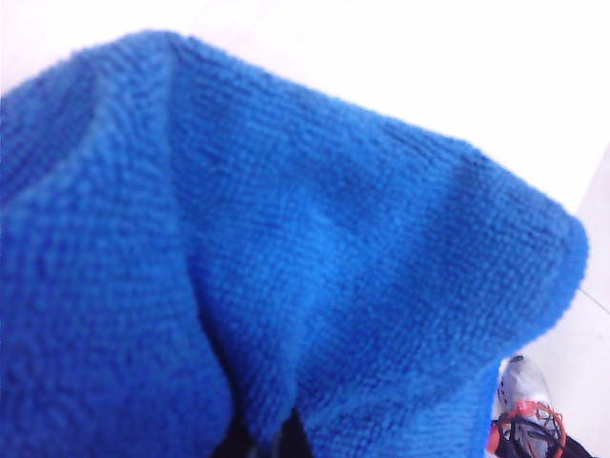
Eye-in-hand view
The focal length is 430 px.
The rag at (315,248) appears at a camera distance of 3.4 inches.
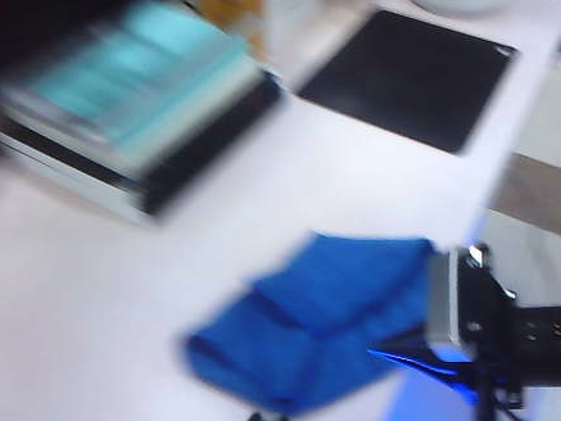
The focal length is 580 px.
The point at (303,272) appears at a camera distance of 23.3 inches.
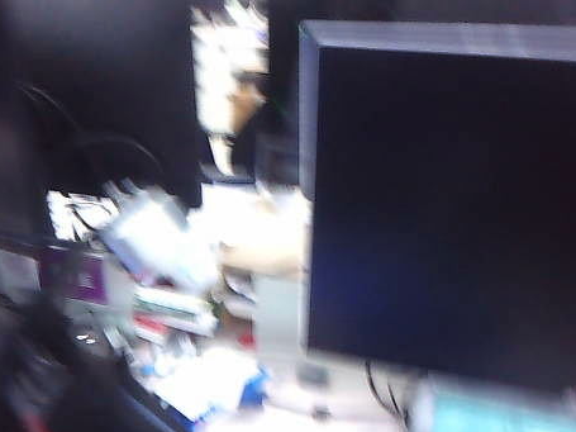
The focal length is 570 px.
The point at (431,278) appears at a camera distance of 20.8 inches.
